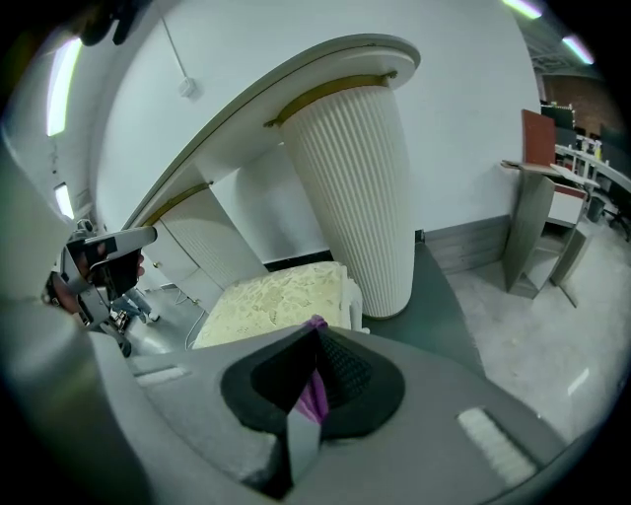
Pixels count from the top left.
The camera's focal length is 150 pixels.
Input: In this picture, how far from the camera is point column 228, row 188? Answer in a sentence.
Output: The distance between the lens and point column 228, row 188 is 76.2 cm.
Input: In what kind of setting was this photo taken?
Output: An indoor room with white walls
Input: what is distance of the seat at column 277, row 297 to the camera
Answer in a sentence.
Output: The range from the camera to the seat at column 277, row 297 is 27.3 cm.
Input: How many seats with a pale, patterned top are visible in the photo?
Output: There is one seat with a pale, patterned top.
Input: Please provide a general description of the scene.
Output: The photo is a wide-angle indoor view past a grey gripper with dark jaws and something purple between them. Ahead is a pale table with a curved top and ribbed, gold-trimmed supports, with a pale patterned seat beside it. White walls surround the area, and an open workspace with desks is visible in the background on the right.
